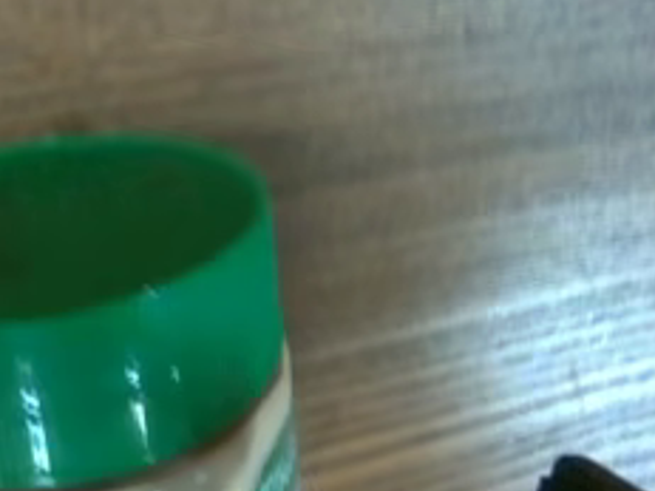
> What's the range from the camera to the surface at (x=83, y=202)?
About 5.1 inches.
> What's the range from the camera to the surface at (x=585, y=21)?
About 7.7 inches.
> What's the range from the camera to the surface at (x=80, y=183)?
About 5.4 inches.
> What's the range from the camera to the surface at (x=435, y=256)?
About 8.0 inches.
> What's the range from the camera to the surface at (x=233, y=370)?
About 4.7 inches.
> What's the range from the camera to the surface at (x=316, y=438)?
About 8.2 inches.
> Estimate the real-world distance between the surface at (x=83, y=202) and the surface at (x=80, y=183).
0.3 inches or so.
> Estimate how far from the lens the surface at (x=330, y=49) is.
It's 6.8 inches away.
